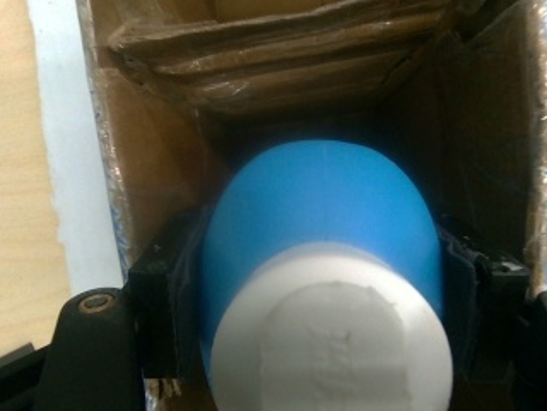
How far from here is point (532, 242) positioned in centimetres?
7.5

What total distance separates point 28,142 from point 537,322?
317 millimetres

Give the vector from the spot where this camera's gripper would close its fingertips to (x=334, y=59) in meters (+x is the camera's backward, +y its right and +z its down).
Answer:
(-0.017, 0.011, -0.058)

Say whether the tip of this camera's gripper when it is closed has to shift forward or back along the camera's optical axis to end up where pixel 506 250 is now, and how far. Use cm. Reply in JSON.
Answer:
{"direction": "back", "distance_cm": 3.4}

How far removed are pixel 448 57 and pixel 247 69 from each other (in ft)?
0.215

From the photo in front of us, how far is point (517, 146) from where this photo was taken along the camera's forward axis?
3.50 inches

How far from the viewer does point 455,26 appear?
109mm

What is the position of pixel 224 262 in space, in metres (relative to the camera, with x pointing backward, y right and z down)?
(-0.078, -0.010, 0.012)

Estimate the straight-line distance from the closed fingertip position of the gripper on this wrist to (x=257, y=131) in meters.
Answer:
0.131

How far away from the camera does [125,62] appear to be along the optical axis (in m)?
0.098

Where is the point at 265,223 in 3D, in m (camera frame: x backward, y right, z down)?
(-0.076, -0.002, 0.004)

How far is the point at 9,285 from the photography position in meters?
0.282

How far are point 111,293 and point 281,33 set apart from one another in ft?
0.258

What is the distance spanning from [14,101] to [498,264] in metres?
0.322

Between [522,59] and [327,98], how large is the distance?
103 mm

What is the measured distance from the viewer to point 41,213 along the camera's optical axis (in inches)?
10.82

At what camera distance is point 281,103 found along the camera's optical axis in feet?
0.591

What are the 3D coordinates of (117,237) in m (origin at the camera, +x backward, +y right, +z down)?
(-0.089, -0.038, 0.008)

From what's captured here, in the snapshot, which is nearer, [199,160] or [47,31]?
[199,160]

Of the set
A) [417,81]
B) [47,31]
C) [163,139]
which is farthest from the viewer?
[47,31]

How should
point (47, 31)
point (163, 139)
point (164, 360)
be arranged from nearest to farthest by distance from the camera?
point (164, 360) < point (163, 139) < point (47, 31)

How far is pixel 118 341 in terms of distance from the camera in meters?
0.058

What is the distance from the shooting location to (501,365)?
2.92 inches

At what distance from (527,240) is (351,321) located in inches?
1.87

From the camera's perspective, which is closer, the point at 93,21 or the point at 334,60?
the point at 93,21

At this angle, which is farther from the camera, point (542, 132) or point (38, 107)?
point (38, 107)

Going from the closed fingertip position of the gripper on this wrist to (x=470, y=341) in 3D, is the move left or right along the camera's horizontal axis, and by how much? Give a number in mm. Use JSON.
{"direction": "right", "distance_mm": 29}
